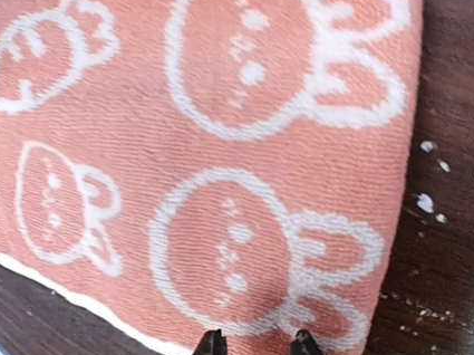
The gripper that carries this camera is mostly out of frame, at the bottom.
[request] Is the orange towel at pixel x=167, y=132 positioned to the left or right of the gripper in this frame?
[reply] Left.
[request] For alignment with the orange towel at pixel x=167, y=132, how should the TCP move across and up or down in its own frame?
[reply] Left: 0.025 meters, then up: 0.047 meters.
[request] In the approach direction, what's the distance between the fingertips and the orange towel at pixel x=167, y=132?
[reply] 0.036 meters.
